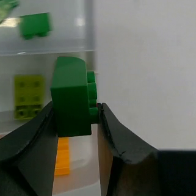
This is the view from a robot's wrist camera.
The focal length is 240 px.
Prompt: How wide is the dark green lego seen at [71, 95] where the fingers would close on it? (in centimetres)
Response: To fit around the dark green lego seen at [71, 95], the fingers should spread 2.7 cm.

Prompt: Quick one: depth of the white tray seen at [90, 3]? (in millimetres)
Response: The white tray seen at [90, 3] appears at a camera distance of 293 mm.

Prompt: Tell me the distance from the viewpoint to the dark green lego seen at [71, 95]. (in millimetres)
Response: The dark green lego seen at [71, 95] lies at roughly 127 mm from the camera.

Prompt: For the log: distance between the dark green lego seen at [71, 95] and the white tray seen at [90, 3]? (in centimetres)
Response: Between the dark green lego seen at [71, 95] and the white tray seen at [90, 3], the distance is 19.5 cm.

